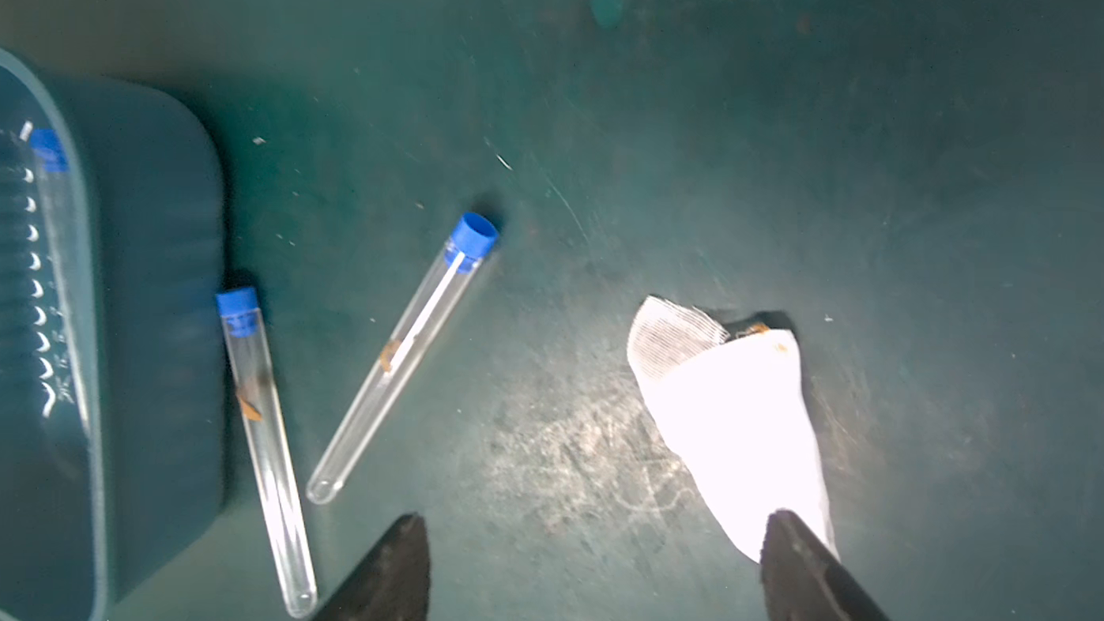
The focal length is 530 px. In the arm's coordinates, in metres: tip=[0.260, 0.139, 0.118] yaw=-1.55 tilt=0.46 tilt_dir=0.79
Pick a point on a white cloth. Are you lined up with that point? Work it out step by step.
White cloth: pixel (720, 389)
Where the gripper would land: (693, 358)
Offset right in the picture ≈ 0.010 m
Offset up in the picture ≈ -0.009 m
Picture right, in the arm's axes = (cos(yaw), sin(yaw)) = (cos(-1.55), sin(-1.55)) = (0.021, -1.000)
Picture up, in the arm's axes = (-sin(yaw), cos(yaw)) = (1.000, 0.021)
Move = offset right × picture right + offset up × picture up = 0.010 × (0.021, -1.000) + (-0.009) × (1.000, 0.021) = (-0.009, -0.010) m
Target = tip + move = (0.260, 0.139) + (-0.009, -0.010) = (0.251, 0.129) m
Length of the move = √((-0.009)² + (-0.010)²) = 0.013 m
Lined up (within 0.02 m)? 0.013 < 0.02, so yes
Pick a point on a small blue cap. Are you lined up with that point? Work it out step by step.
Small blue cap: pixel (472, 238)
Where the gripper would land: (693, 358)
Offset right in the picture ≈ -0.086 m
Offset up in the picture ≈ 0.037 m
Picture right, in the arm's axes = (cos(yaw), sin(yaw)) = (cos(-1.55), sin(-1.55)) = (0.021, -1.000)
Picture up, in the arm's axes = (-sin(yaw), cos(yaw)) = (1.000, 0.021)
Move = offset right × picture right + offset up × picture up = -0.086 × (0.021, -1.000) + 0.037 × (1.000, 0.021) = (0.035, 0.087) m
Target = tip + move = (0.260, 0.139) + (0.035, 0.087) = (0.295, 0.226) m
Length of the move = √(0.035² + 0.087²) = 0.094 m
Lined up (within 0.02 m)? 0.094 ≥ 0.02, so no
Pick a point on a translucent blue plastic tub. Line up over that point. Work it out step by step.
Translucent blue plastic tub: pixel (29, 191)
Where the gripper would land: (693, 358)
Offset right in the picture ≈ -0.361 m
Offset up in the picture ≈ 0.049 m
Picture right, in the arm's axes = (cos(yaw), sin(yaw)) = (cos(-1.55), sin(-1.55)) = (0.021, -1.000)
Picture up, in the arm's axes = (-sin(yaw), cos(yaw)) = (1.000, 0.021)
Move = offset right × picture right + offset up × picture up = -0.361 × (0.021, -1.000) + 0.049 × (1.000, 0.021) = (0.041, 0.362) m
Target = tip + move = (0.260, 0.139) + (0.041, 0.362) = (0.301, 0.501) m
Length of the move = √(0.041² + 0.362²) = 0.364 m
Lined up before the move (within 0.02 m)? 0.364 ≥ 0.02, so no
